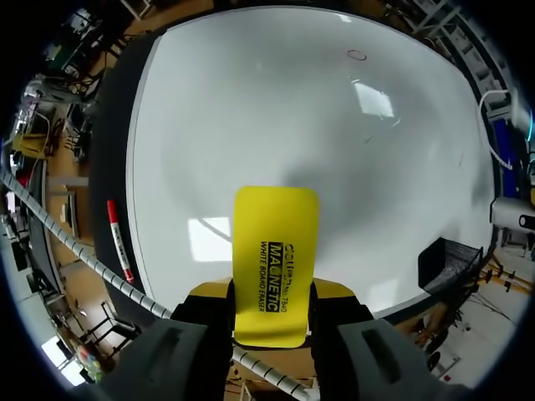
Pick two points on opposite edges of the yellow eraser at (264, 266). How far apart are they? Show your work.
True span ≈ 4.3 cm
Edges: (233, 265), (313, 268)
Span in pixels = sqrt((313 - 233)^2 + (268 - 265)^2) = 80 px
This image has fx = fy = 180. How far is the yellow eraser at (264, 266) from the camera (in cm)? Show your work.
Distance from the camera = focal length * true span / span in pixels = 180 * 4.3 / 80 = 9.7 cm
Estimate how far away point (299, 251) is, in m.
0.091
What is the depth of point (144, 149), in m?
0.196
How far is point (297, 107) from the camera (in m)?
0.190
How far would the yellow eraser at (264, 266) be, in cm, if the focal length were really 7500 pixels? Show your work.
Distance from the camera = focal length * true span / span in pixels = 7500 * 4.3 / 80 = 403.1 cm
